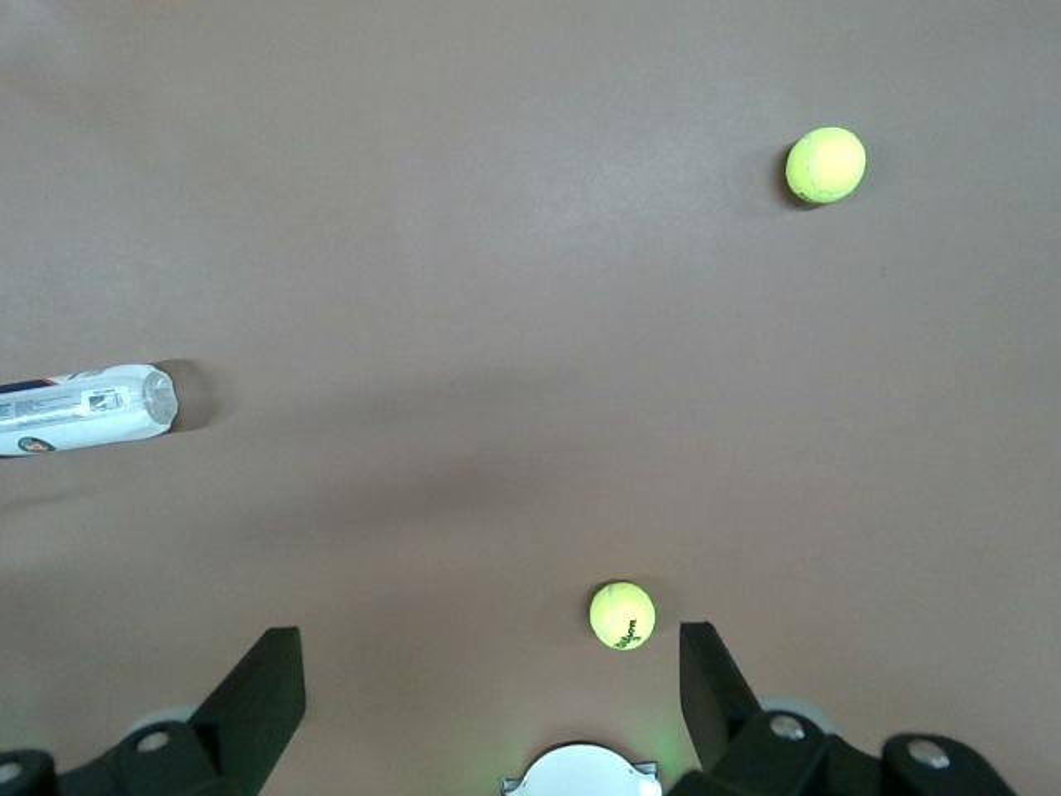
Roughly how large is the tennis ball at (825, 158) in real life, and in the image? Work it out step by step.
Real span ≈ 6.4 cm
Opposite edges: (825, 128), (825, 203)
Span in pixels = 203 − 128 = 75 px
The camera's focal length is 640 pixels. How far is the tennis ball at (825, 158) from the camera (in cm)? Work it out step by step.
Depth = focal length × real span ÷ span in pixels = 640 × 6.4 ÷ 75 = 54.6 cm
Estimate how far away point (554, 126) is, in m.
0.608
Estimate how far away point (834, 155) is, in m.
0.558
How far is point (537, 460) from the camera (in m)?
0.676
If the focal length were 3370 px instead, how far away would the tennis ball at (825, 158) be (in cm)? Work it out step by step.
Depth = focal length × real span ÷ span in pixels = 3370 × 6.4 ÷ 75 = 287.6 cm
